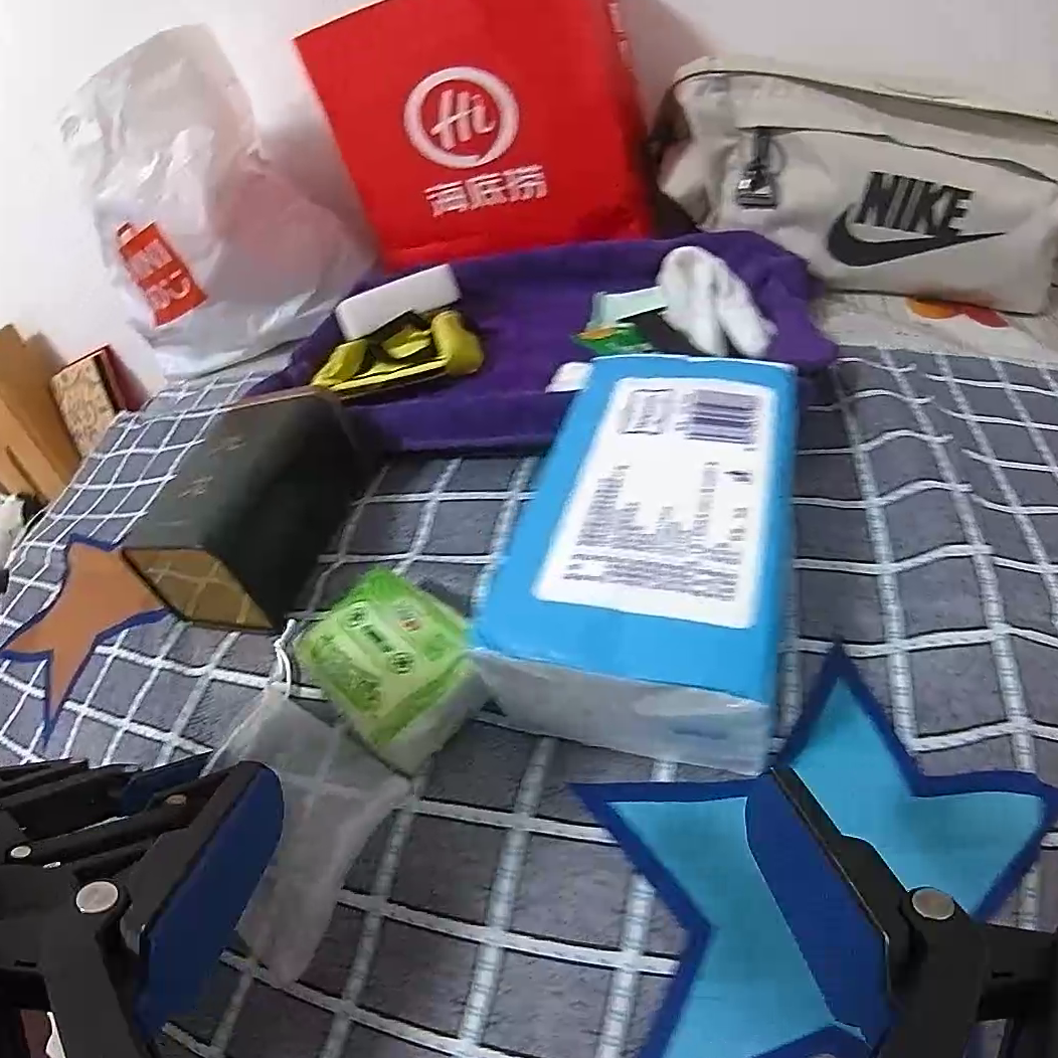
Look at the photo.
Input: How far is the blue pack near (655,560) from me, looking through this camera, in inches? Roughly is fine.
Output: around 7 inches
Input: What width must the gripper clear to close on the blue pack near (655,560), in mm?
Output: around 91 millimeters
